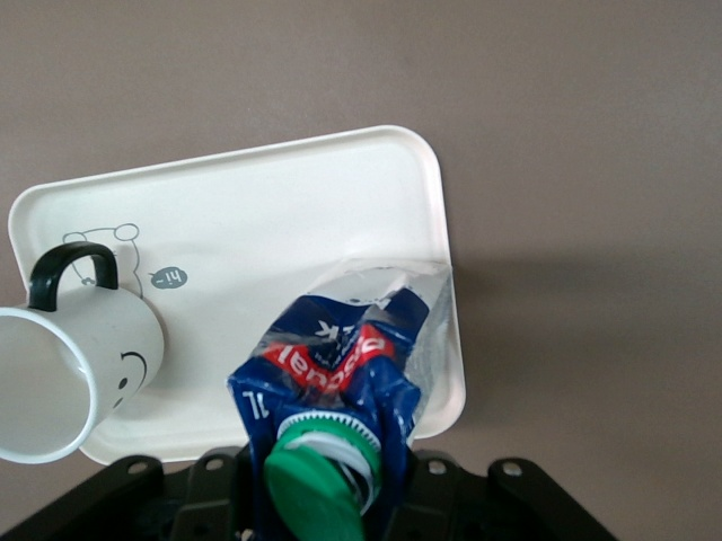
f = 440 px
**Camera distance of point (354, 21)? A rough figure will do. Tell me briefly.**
It's about 276 mm away.

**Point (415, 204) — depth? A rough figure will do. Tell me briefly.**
Roughly 289 mm from the viewpoint.

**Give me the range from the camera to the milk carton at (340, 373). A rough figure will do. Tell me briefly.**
It's about 131 mm away.

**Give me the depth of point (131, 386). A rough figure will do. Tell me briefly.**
It's 270 mm away.

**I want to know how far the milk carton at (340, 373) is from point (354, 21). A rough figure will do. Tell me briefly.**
Straight line: 239 mm.

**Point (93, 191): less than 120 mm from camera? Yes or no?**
No.

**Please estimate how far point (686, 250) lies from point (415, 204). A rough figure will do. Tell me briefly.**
About 183 mm apart.

